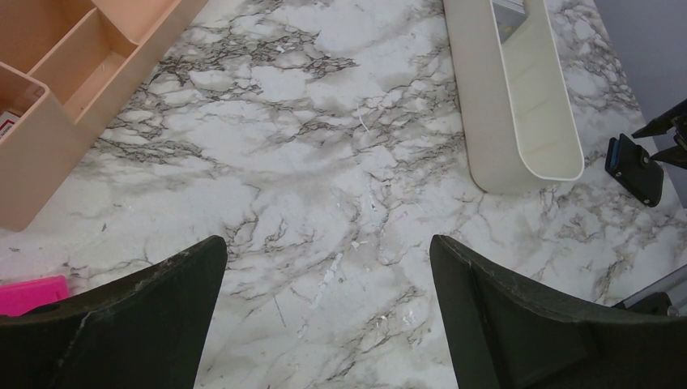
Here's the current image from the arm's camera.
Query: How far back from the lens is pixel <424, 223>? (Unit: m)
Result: Around 0.391 meters.
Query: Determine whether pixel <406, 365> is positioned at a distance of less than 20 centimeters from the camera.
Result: no
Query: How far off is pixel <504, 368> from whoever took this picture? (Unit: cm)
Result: Looks like 8.5 centimeters.
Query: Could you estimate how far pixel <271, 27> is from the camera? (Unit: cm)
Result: Looks like 37.7 centimeters.
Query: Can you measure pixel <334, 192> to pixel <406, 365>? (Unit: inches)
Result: Estimated: 7.3 inches.
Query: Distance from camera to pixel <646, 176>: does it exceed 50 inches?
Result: no
